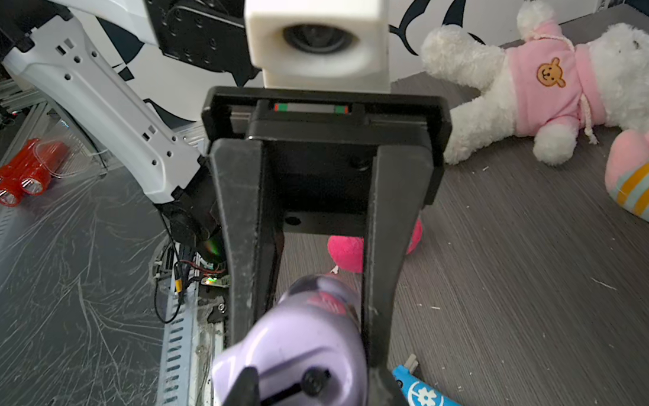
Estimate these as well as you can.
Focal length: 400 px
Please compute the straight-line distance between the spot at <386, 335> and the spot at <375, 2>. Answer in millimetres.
95 millimetres.

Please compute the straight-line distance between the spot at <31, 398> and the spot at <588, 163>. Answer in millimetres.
756 millimetres.

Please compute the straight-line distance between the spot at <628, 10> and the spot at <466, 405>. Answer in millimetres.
708 millimetres.

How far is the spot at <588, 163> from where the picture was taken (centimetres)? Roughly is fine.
52 centimetres.

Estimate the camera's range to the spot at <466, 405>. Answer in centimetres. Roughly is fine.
40 centimetres.

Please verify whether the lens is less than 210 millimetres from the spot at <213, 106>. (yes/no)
Yes.

